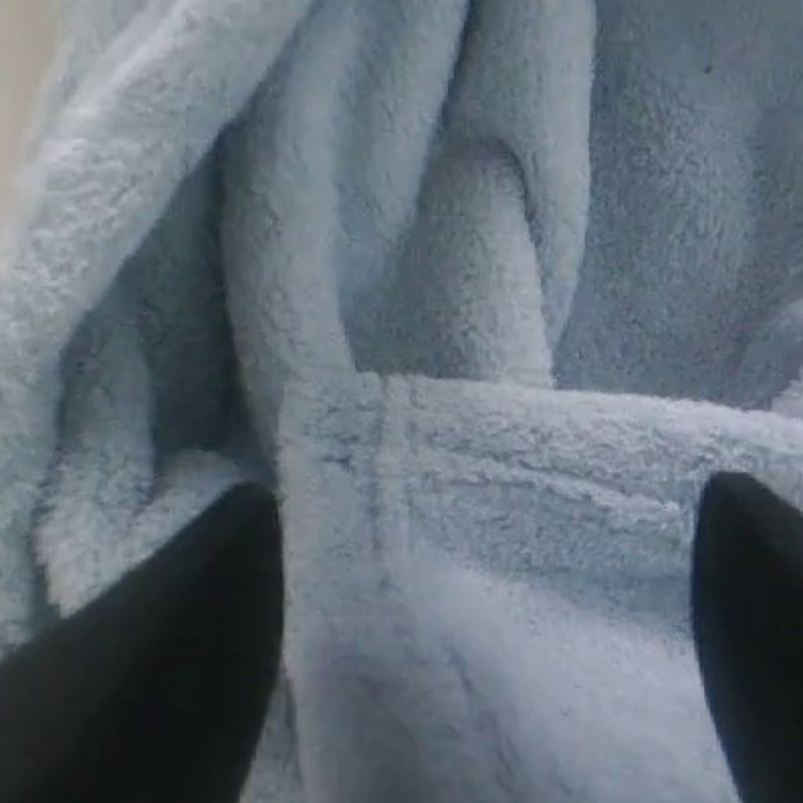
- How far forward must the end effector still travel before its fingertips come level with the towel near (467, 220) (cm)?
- 8.4 centimeters
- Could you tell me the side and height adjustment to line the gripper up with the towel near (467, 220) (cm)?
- 0.6 centimeters to the left and 2.5 centimeters up
